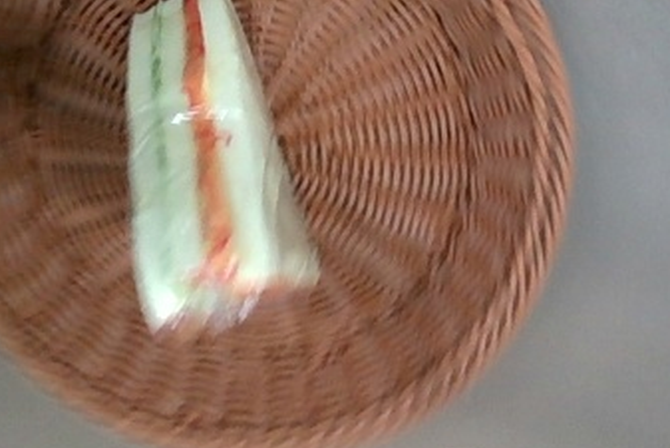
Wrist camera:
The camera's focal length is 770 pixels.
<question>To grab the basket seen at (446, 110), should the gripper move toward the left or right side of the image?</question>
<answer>Right.</answer>
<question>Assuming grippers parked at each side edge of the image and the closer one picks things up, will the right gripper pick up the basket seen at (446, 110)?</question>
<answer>Yes.</answer>
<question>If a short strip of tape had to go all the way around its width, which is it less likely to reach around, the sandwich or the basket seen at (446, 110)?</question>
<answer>The basket.</answer>
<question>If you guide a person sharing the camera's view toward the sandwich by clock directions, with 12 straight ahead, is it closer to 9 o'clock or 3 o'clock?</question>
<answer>9 o'clock.</answer>
